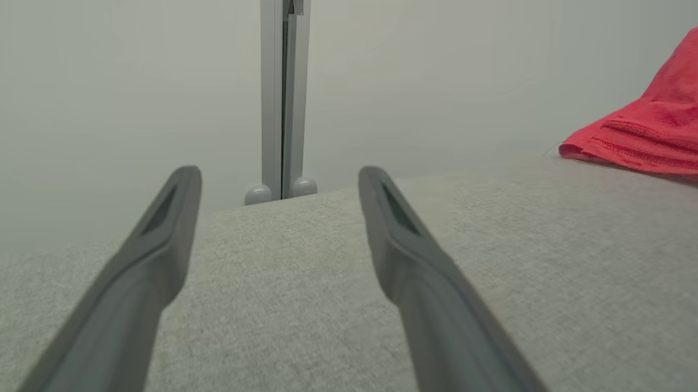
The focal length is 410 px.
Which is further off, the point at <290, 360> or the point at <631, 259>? The point at <631, 259>.
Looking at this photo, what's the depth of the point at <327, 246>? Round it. 22 centimeters.
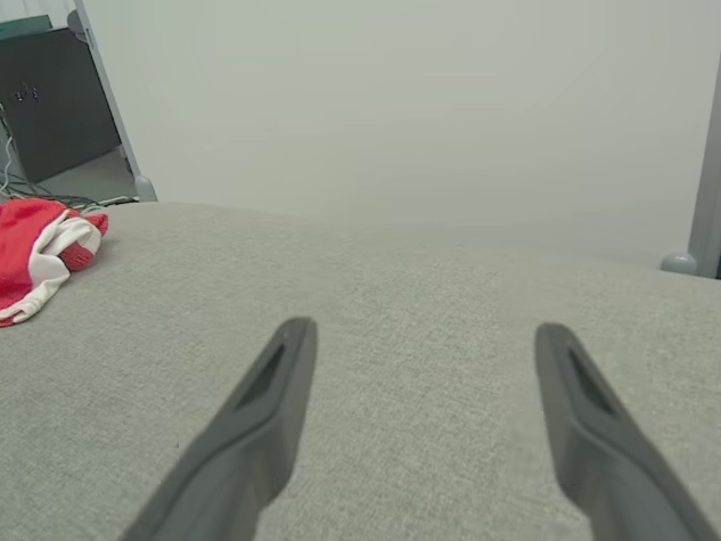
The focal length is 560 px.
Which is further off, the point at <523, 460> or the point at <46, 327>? The point at <46, 327>.
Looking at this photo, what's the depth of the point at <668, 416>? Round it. 22 centimeters.
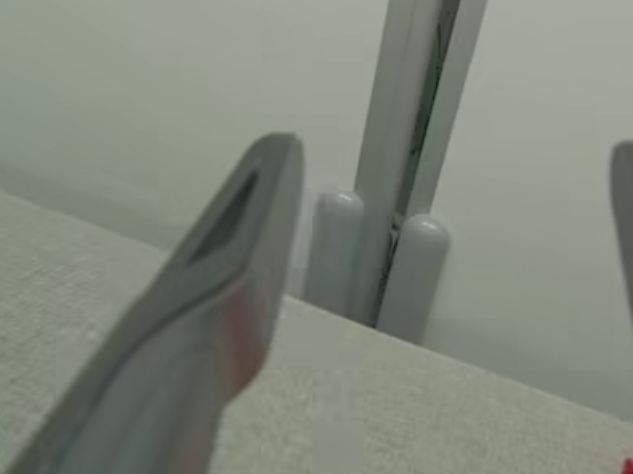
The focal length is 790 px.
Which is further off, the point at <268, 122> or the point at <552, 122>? The point at <268, 122>.
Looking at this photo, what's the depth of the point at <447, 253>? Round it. 62 centimeters.
